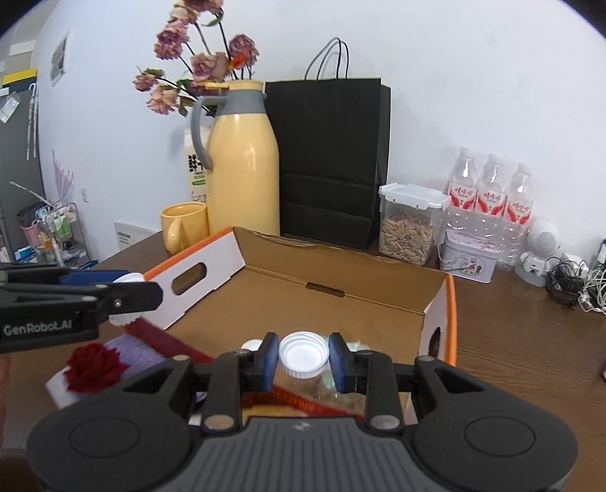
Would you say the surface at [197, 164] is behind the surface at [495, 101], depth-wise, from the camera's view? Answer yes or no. Yes
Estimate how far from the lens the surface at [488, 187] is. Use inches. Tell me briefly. Roughly 17.4 inches from the viewpoint.
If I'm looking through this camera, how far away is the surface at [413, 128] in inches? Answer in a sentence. It's roughly 19.5 inches from the lens.
